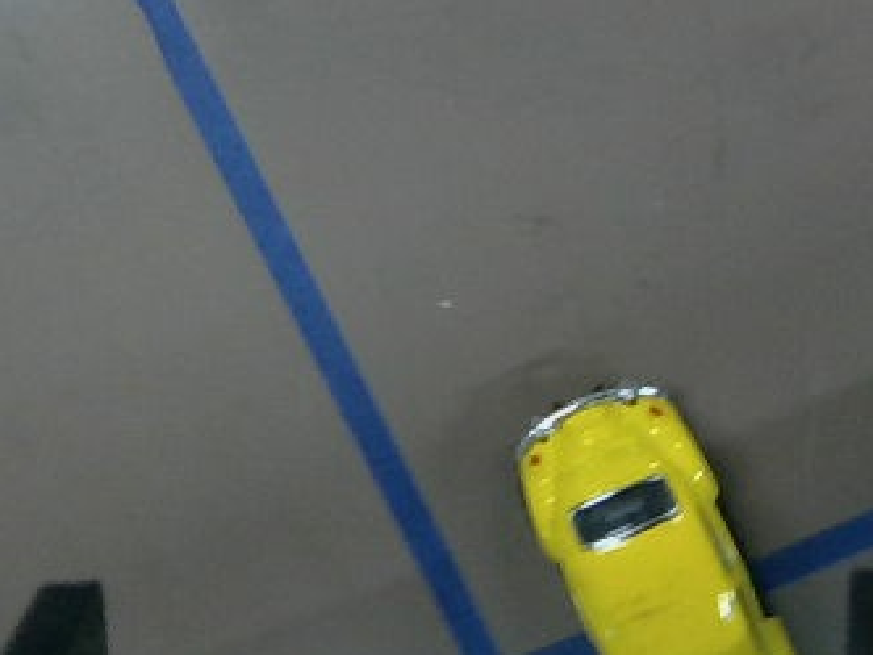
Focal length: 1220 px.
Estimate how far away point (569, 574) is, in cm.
30.6
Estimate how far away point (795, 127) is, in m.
0.312
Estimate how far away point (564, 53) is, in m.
0.314
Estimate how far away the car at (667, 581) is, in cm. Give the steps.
Real span ≈ 4.3 cm
Edges: (582, 619), (738, 551)
Span in pixels = sqrt((738 - 582)^2 + (619 - 551)^2) = 170 px
Depth = focal length * real span / span in pixels = 1220 * 4.3 / 170 = 30.9 cm
